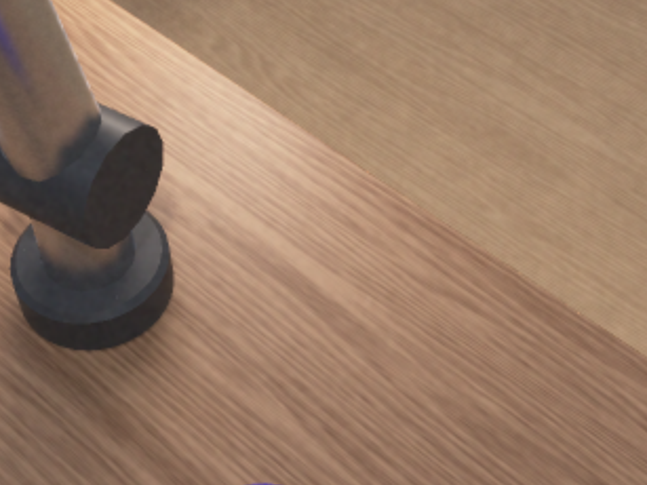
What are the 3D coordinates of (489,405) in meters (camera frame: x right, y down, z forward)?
(0.092, 0.090, 0.722)

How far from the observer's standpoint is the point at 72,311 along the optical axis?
72.0 centimetres

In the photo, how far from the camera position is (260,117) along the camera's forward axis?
85.7 cm

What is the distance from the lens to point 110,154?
2.105ft

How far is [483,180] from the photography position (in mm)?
1795

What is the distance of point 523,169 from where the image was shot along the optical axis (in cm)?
180.6

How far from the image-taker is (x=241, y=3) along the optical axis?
6.626 feet

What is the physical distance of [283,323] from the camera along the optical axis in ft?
2.482

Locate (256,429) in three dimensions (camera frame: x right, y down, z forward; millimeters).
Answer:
(-37, 102, 714)

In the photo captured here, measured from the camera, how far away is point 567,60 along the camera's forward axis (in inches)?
76.25

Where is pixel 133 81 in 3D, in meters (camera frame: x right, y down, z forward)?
(-0.129, -0.110, 0.878)

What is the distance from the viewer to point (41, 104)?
0.595 metres
